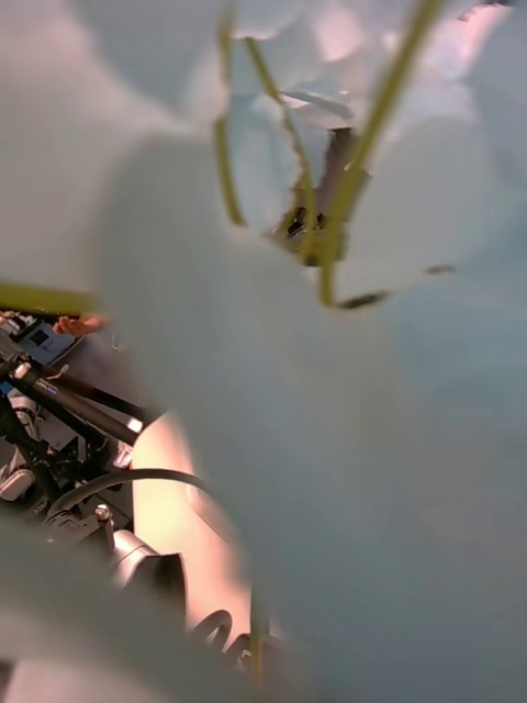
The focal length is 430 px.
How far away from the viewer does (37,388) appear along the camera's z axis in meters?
1.085

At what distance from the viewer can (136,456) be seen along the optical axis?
0.884m

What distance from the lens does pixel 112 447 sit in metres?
2.239

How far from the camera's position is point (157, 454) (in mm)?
843

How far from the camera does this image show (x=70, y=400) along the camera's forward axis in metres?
1.094

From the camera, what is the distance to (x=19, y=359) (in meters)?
1.103

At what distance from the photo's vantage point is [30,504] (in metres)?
2.278

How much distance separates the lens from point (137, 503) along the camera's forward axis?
0.772 m
